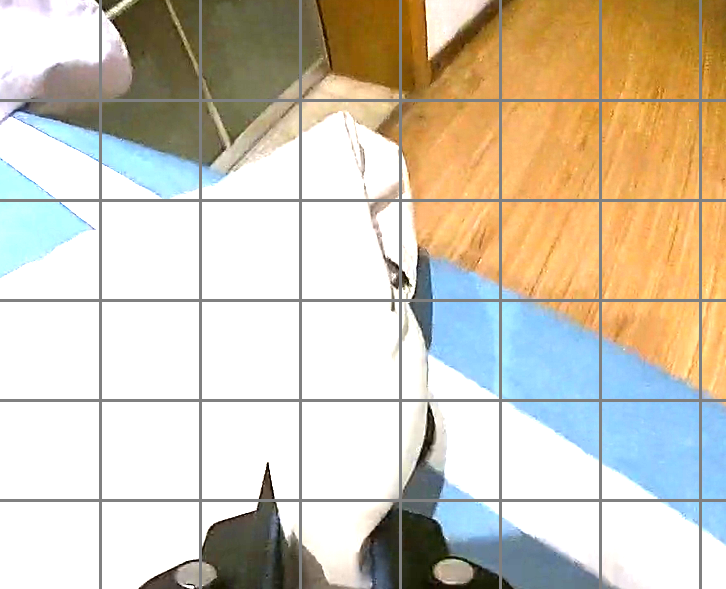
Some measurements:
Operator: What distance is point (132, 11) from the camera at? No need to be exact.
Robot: 76 centimeters
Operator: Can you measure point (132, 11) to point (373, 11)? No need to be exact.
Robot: 61 centimeters
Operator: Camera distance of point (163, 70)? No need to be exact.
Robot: 90 centimeters
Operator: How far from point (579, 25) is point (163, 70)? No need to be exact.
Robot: 135 centimeters
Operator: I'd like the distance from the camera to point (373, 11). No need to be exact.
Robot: 113 centimeters
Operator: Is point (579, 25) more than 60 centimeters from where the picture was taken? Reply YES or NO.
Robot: YES
